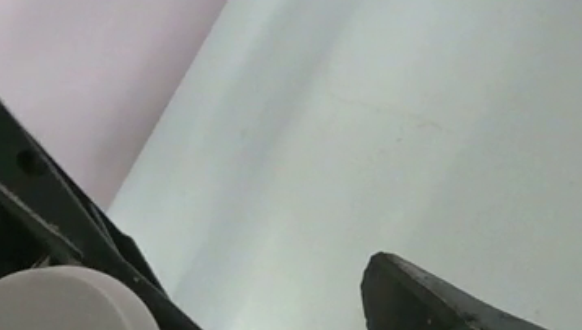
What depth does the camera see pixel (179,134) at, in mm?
I'd say 761 millimetres.
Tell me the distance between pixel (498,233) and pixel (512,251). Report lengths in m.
Somewhere around 0.015 metres.
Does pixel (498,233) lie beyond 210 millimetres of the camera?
Yes
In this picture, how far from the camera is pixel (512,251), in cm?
Pixel (512,251) sits about 43.0 centimetres away.
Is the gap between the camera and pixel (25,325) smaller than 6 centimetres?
No
